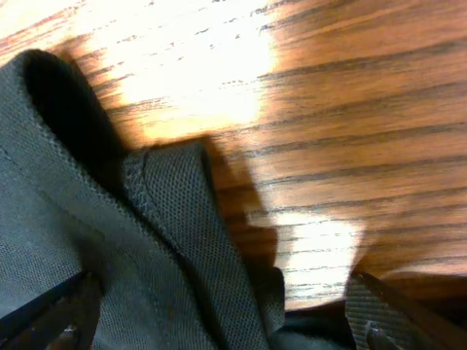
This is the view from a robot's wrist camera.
[INFO] the black soft-fabric garment located at x=29, y=218 left-right offset: Left: 5 cm
